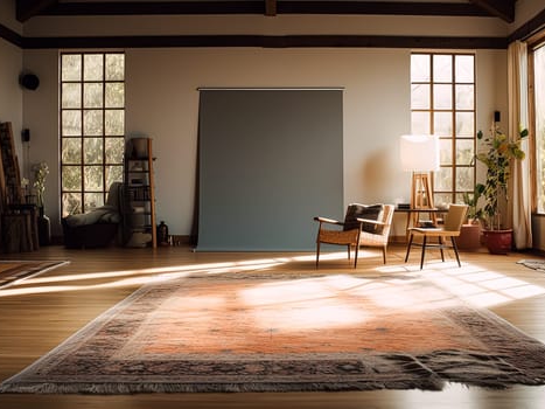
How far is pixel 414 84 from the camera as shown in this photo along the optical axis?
27.7 feet

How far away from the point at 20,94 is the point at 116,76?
4.66 feet

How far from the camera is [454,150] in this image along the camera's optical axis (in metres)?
8.38

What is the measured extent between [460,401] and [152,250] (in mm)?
6019

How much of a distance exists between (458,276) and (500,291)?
34.1 inches

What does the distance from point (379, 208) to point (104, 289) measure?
10.4 feet

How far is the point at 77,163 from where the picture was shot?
864cm

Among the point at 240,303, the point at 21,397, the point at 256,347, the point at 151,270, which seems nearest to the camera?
the point at 21,397

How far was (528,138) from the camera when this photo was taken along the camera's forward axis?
25.2 feet

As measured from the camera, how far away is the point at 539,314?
3893 millimetres

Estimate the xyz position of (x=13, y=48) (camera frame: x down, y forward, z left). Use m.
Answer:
(-2.26, 8.41, 3.76)

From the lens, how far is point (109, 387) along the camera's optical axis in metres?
2.55

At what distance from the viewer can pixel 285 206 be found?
8311 millimetres

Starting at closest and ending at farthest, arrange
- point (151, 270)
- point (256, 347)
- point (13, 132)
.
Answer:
1. point (256, 347)
2. point (151, 270)
3. point (13, 132)

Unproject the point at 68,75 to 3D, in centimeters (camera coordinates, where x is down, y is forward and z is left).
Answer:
(-194, 869, 307)

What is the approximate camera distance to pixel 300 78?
8.43 m

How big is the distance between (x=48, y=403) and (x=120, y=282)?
9.88 ft

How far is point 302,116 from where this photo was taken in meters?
8.36

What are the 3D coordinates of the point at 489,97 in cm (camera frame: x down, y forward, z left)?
(-159, 837, -322)

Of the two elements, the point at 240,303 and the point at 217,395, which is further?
the point at 240,303

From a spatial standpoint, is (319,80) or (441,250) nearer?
(441,250)

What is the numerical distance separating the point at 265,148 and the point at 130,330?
16.8 ft
